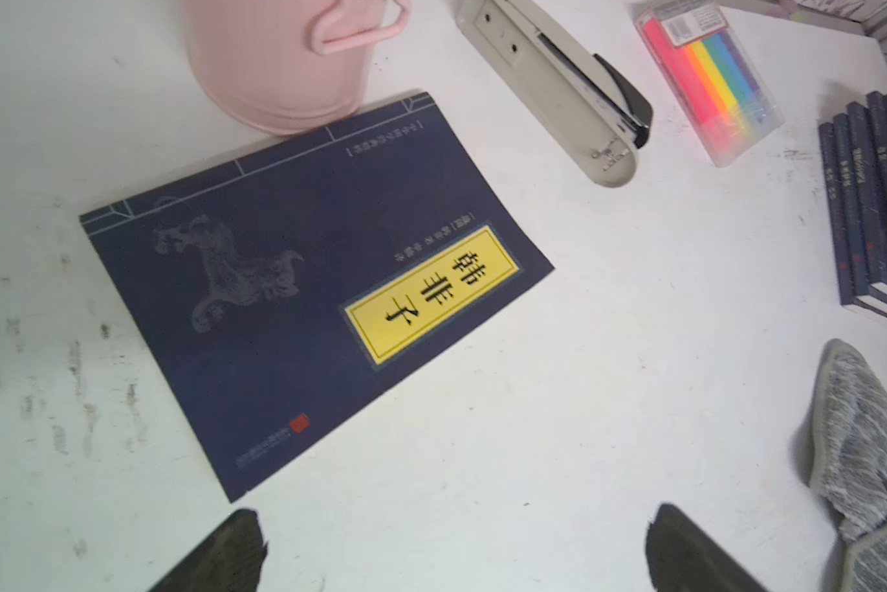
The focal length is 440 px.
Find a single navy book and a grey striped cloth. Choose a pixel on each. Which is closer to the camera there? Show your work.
Single navy book: pixel (302, 276), depth ≈ 21.1 cm
Grey striped cloth: pixel (880, 492), depth ≈ 30.5 cm
Depths: 21.1 < 30.5
Closer: single navy book
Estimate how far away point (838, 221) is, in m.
0.41
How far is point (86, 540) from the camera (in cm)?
16.7
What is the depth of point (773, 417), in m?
0.33
